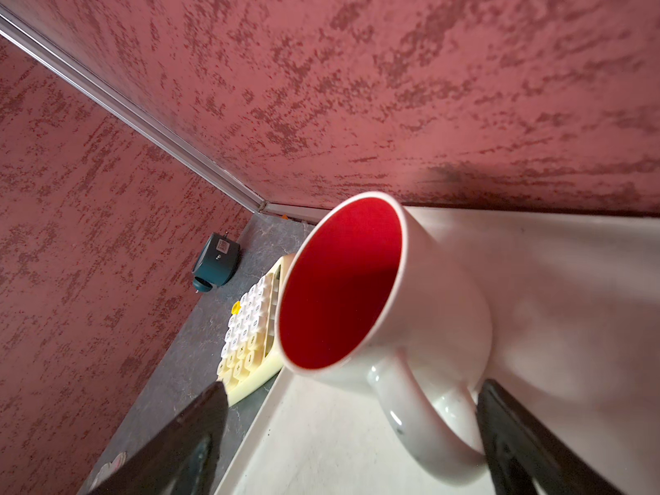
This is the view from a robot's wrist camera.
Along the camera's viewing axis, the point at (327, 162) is 25 centimetres out.
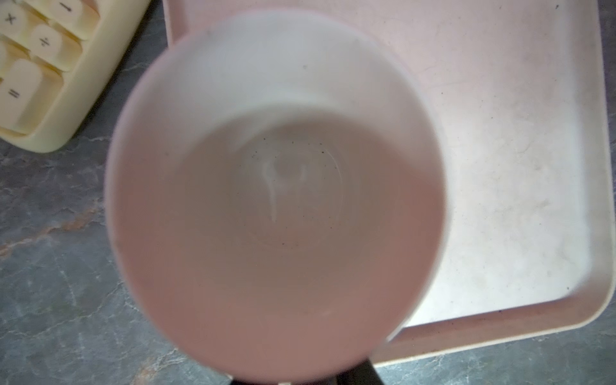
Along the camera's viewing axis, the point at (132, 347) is 14 centimetres out.
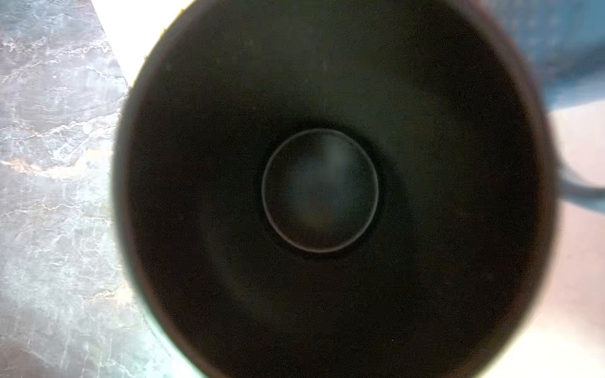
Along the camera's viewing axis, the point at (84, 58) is 20 centimetres out.
